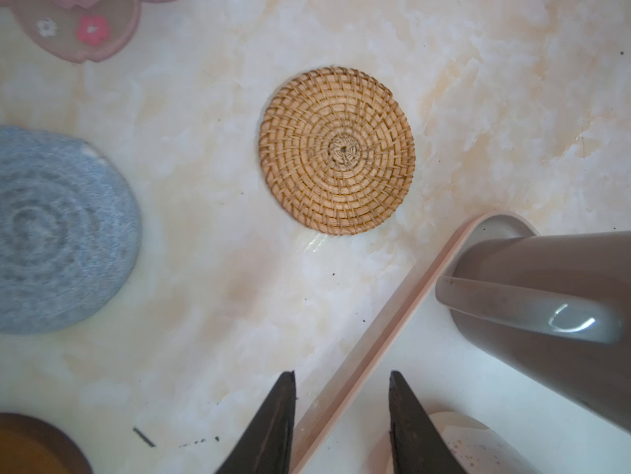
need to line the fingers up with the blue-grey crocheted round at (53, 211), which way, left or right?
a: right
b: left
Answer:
b
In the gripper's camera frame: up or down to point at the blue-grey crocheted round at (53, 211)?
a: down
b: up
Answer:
b
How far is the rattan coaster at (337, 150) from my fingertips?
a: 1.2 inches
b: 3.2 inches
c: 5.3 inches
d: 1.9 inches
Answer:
c
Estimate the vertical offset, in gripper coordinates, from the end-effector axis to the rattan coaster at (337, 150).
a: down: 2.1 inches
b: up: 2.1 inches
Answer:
b
